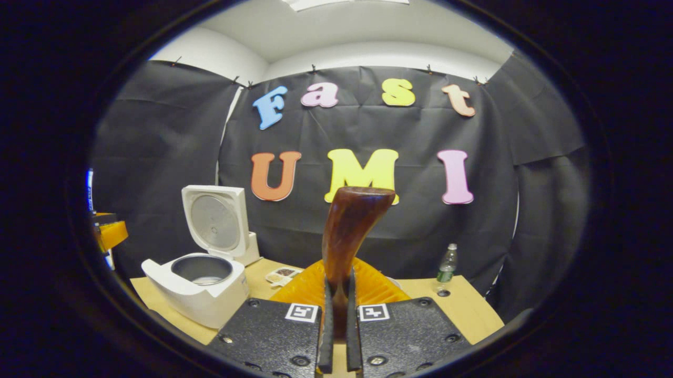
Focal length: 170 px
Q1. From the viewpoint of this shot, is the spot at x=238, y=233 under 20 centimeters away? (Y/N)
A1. N

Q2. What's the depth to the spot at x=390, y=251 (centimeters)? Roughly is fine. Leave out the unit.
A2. 70

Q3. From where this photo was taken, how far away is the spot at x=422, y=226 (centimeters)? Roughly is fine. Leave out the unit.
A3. 67

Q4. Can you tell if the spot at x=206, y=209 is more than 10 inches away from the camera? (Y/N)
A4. Y

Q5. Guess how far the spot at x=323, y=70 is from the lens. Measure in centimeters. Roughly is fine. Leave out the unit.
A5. 83

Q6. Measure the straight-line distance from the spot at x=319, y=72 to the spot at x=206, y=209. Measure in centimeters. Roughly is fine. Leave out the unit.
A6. 110

